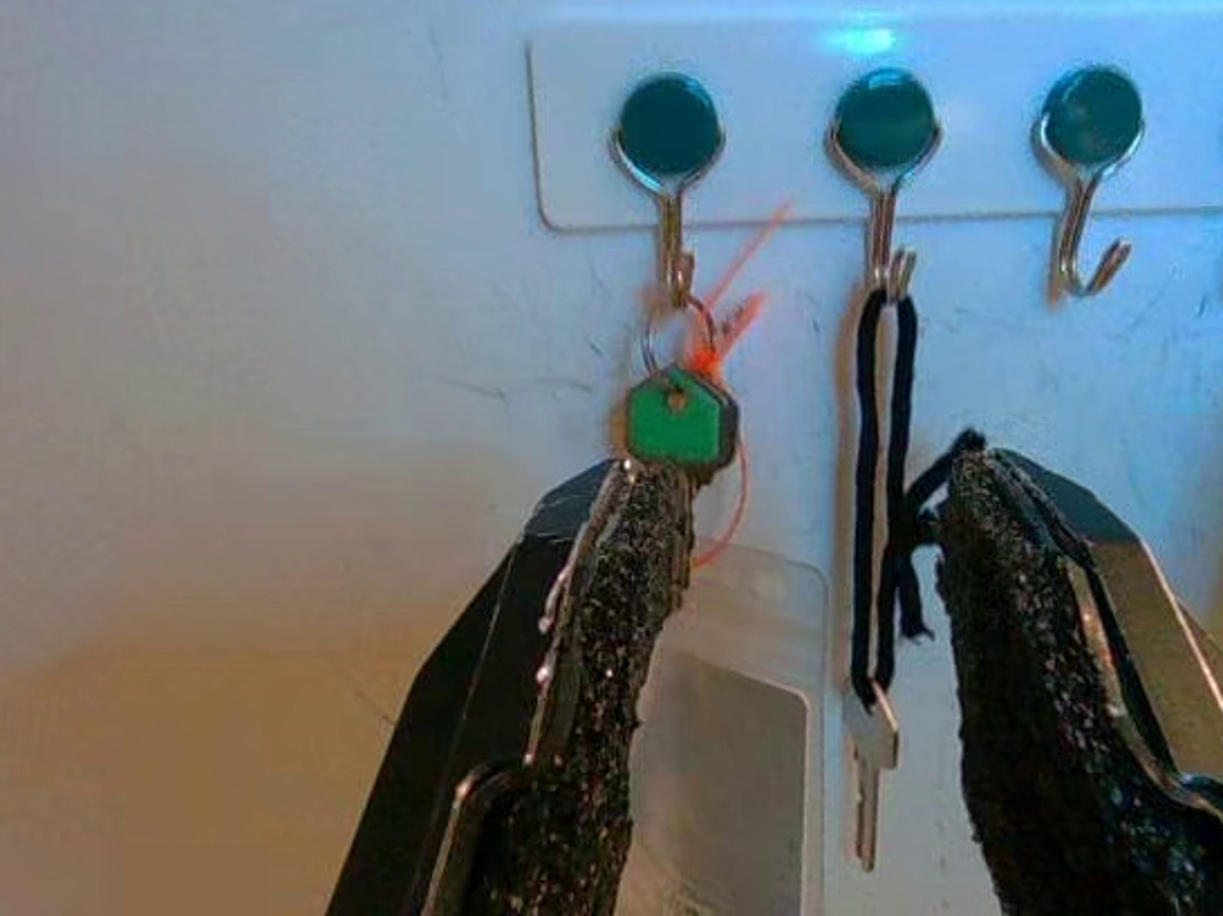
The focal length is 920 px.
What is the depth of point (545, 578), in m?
0.081
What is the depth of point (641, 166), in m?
0.135
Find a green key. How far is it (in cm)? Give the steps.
Position in the image: (682, 422)
Edge pixels: (628, 401), (734, 442)
Size in pixels = √((734 − 628)² + (442 − 401)²) = 114 px
Physical size ≈ 1.8 cm
Depth = focal length × physical size / size in pixels = 920 × 1.8 / 114 = 14.5 cm
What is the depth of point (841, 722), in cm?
15.9
